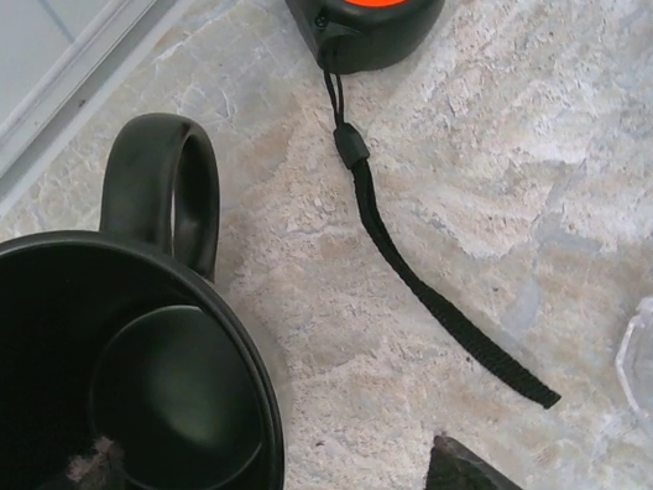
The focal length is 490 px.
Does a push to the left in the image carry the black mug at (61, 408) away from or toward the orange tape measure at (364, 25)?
Away from
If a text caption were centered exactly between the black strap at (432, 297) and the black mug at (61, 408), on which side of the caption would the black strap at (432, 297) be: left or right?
Right
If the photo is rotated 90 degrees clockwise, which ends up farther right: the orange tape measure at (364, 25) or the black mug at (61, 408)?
The orange tape measure
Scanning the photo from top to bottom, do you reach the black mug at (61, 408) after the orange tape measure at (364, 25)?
Yes
